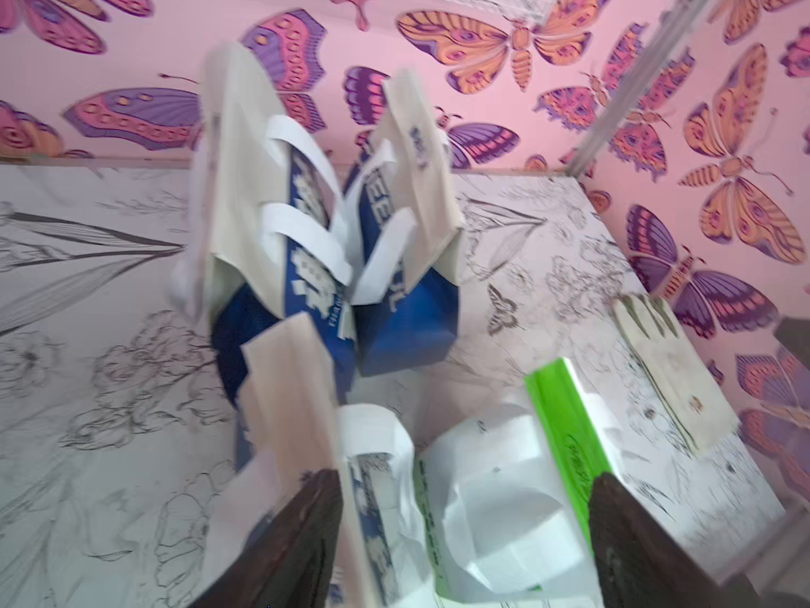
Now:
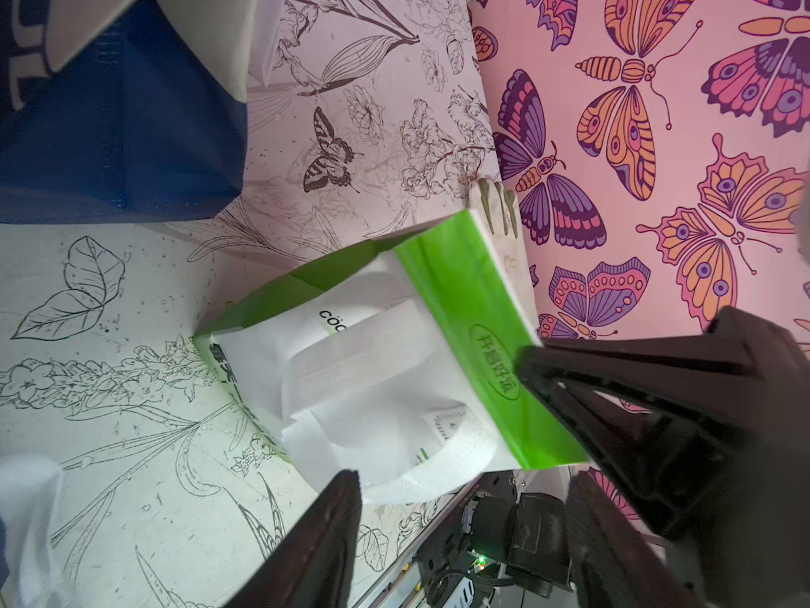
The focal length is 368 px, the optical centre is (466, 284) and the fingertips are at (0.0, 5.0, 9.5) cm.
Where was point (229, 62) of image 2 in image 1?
[448, 272]
